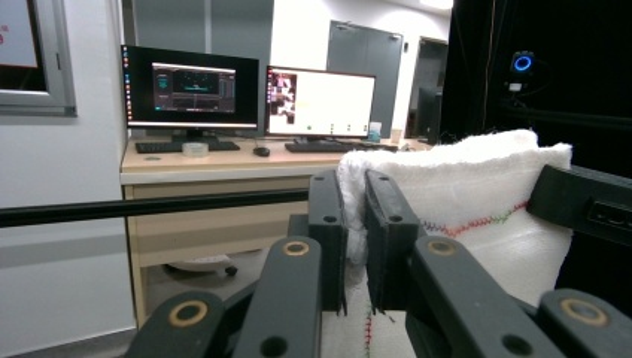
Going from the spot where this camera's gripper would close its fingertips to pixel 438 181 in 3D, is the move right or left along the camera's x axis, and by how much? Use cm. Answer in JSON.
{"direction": "right", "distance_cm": 3.6}

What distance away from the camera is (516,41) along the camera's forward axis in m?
1.34

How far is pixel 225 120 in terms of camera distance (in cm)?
163.0

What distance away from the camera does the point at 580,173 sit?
0.433ft

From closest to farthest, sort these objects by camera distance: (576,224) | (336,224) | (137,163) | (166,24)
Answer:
(336,224)
(576,224)
(137,163)
(166,24)

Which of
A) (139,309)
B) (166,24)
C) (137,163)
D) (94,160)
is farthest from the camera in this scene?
(166,24)

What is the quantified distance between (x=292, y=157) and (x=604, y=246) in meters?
1.20

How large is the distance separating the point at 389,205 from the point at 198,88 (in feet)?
5.33

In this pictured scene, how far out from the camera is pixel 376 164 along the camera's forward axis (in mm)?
112

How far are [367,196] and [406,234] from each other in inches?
0.90

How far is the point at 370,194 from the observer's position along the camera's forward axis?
0.315ft

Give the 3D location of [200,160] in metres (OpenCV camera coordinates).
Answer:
(-0.467, -0.076, 1.300)

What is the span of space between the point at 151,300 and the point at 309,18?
4.01 m

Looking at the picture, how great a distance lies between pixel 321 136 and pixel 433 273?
70.23 inches

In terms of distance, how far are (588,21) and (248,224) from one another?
1.50 m

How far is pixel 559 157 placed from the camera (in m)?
0.14

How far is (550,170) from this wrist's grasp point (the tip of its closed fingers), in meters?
0.09

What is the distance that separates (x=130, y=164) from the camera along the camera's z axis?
115.5 centimetres

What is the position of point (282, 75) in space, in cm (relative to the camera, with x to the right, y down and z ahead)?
(-17.3, -52.9, 164.5)

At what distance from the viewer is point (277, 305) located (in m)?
0.06

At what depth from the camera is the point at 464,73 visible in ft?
4.27

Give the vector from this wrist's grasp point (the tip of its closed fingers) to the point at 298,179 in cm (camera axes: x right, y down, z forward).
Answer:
(-8.8, -0.6, 132.2)

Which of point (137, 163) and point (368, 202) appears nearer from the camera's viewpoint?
point (368, 202)

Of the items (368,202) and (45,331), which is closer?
(368,202)

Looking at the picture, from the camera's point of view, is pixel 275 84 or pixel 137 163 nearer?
pixel 137 163

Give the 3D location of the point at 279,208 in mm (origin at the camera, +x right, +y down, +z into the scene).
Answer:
(-169, 131, 1479)

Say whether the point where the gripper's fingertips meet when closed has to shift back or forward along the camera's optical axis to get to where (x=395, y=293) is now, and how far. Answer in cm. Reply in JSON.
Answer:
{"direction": "back", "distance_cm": 3.2}
